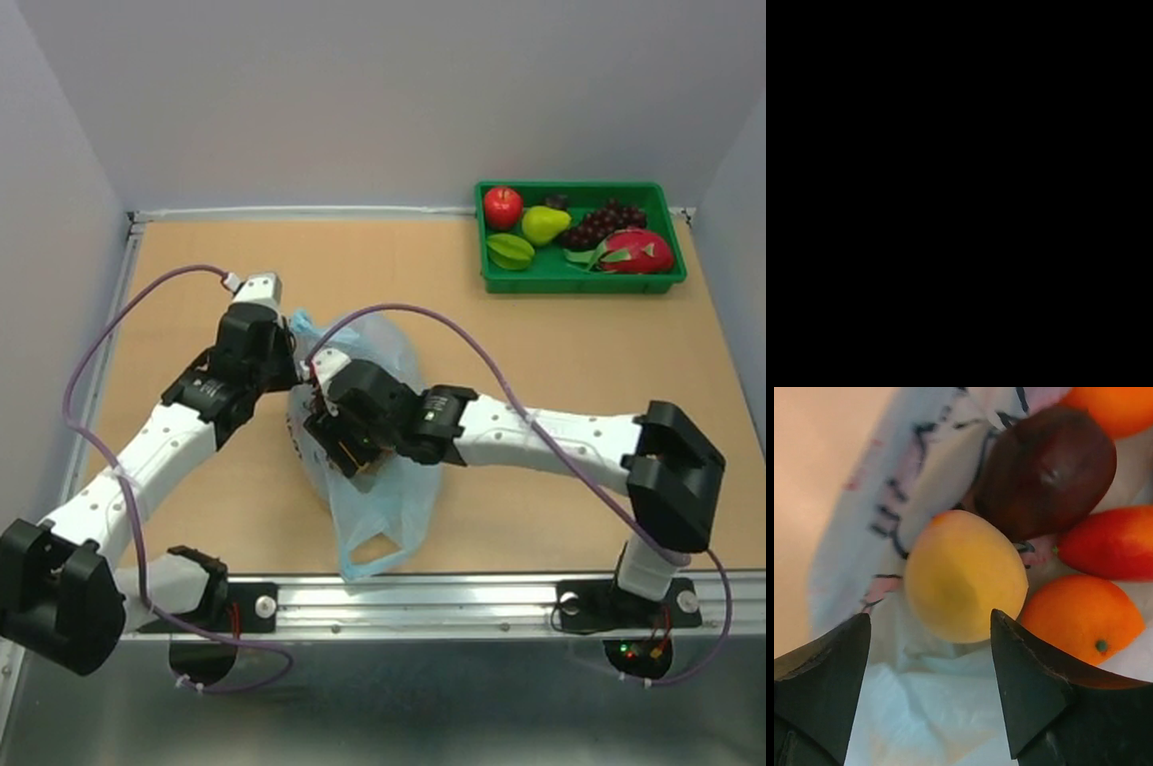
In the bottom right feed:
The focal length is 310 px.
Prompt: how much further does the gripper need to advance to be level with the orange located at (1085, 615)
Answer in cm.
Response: 1.8 centimeters.

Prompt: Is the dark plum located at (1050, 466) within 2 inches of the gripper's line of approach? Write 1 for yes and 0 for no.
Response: 0

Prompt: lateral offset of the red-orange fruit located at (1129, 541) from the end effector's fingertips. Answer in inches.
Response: 4.4 inches right.

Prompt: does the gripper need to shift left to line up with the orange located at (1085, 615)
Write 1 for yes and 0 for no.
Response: 0

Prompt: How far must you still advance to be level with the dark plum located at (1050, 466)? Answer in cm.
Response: 7.2 centimeters.

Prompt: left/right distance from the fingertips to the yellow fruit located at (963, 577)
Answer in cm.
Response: 1.8 centimeters right.

